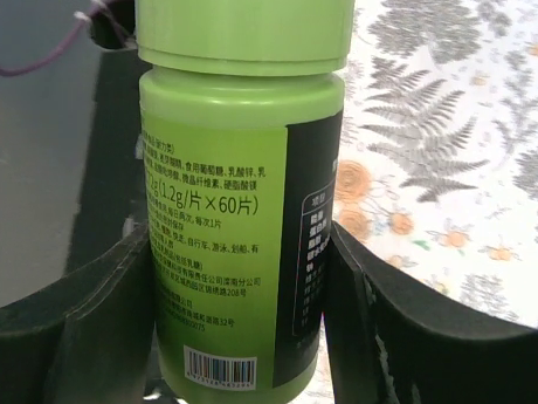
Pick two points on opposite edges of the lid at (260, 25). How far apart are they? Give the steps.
Real span ≈ 4.5 cm
Opposite edges: (137, 19), (351, 30)
Span in pixels = √((351 - 137)² + (30 - 19)²) = 214 px
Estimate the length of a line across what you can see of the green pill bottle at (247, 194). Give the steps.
Real span ≈ 4.4 cm
Opposite edges: (147, 190), (331, 199)
Span in pixels = √((331 - 147)² + (199 - 190)²) = 184 px
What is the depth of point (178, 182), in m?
0.10
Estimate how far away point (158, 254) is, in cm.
11.5
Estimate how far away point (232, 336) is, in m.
0.11
